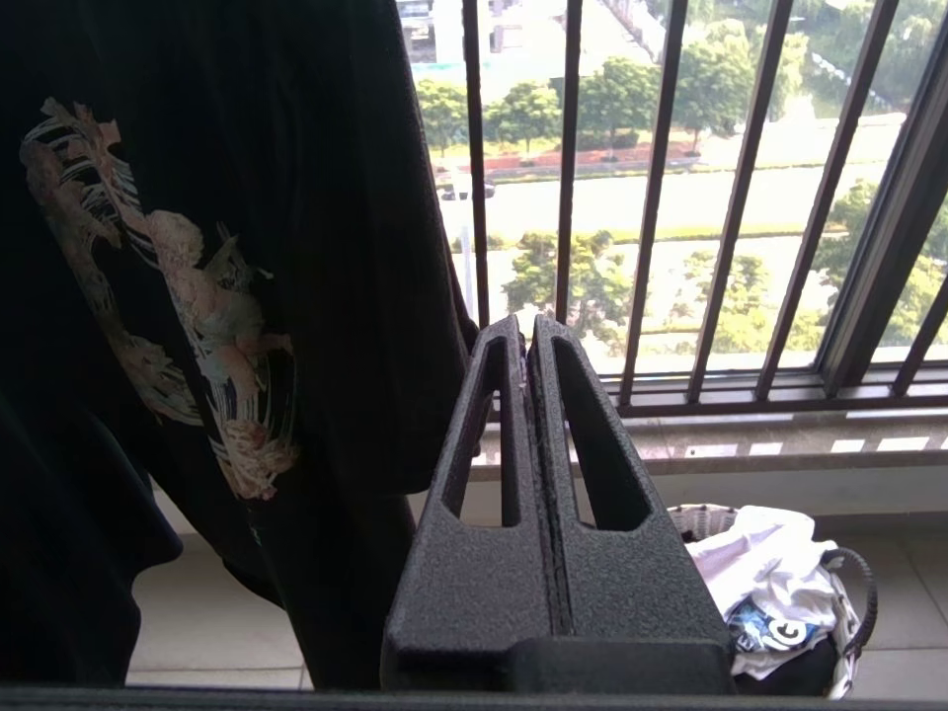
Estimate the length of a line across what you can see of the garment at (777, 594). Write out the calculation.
True size ≈ 21.2 cm
Endpoints: (746, 507), (800, 655)
Size in the image = √((800 - 746)² + (655 - 507)²) = 158 px
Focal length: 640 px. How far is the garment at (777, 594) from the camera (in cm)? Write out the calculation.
Depth = focal length · true size / size in the image = 640 · 21.2 / 158 = 85.9 cm
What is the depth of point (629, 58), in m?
0.820
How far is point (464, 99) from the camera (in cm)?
85.3
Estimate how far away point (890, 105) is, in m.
0.879
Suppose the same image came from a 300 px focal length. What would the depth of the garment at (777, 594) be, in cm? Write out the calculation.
Depth = focal length · true size / size in the image = 300 · 21.2 / 158 = 40.3 cm
